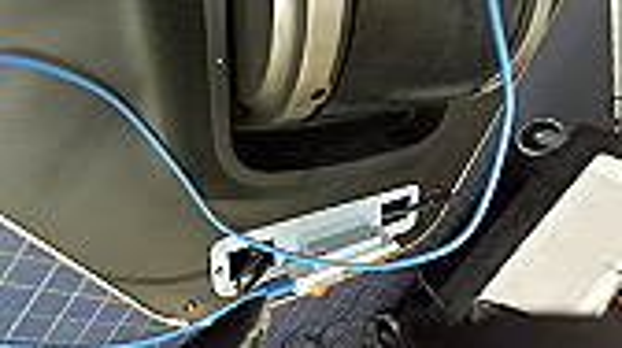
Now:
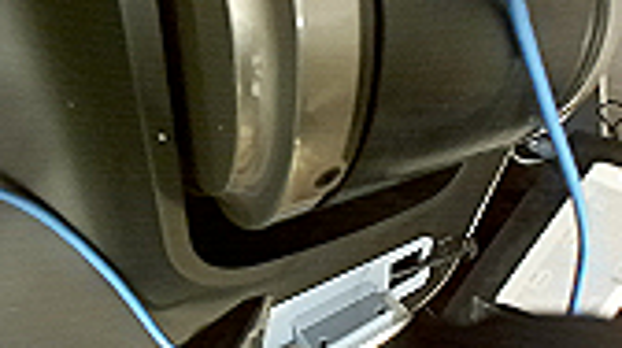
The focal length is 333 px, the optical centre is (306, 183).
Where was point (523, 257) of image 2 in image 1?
[522, 242]
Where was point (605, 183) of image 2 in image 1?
[607, 175]
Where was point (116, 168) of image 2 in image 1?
[185, 85]
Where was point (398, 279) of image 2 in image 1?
[387, 220]
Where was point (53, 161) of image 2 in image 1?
[143, 77]
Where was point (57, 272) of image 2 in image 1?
[138, 159]
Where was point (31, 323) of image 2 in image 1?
[119, 195]
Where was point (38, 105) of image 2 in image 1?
[138, 38]
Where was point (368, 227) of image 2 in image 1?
[362, 160]
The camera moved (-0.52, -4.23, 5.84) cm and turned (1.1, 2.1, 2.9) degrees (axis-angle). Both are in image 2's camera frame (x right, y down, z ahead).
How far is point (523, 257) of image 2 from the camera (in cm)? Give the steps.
Same point in image 1: (522, 242)
Lens distortion: small
With the camera's turn undone = (522, 242) rotated by (-1.1, -2.1, -2.9) degrees = (509, 237)
Shift in y = 237 - 257 = -20 px
Pixels from centre = 237 - 183 = 54 px
Depth = (focal length * move down - pixels from centre * move ahead) / shift = (333 * (-4.23) - 54 * 5.84) / (-20) = (-1408.59 - 315.36) / (-20) = -1723.95 / (-20) = 86.2 cm
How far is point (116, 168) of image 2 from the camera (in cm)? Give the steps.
Same point in image 1: (185, 85)
Lens distortion: small
With the camera's turn undone = (185, 85) rotated by (-1.1, -2.1, -2.9) degrees = (167, 97)
Shift in y = 97 - 168 = -71 px
Pixels from centre = 97 - 183 = -86 px
Depth = (focal length * move down - pixels from centre * move ahead) / shift = (333 * (-4.23) - (-86) * 5.84) / (-71) = (-1408.59 - (-502.24)) / (-71) = -906.35 / (-71) = 12.8 cm
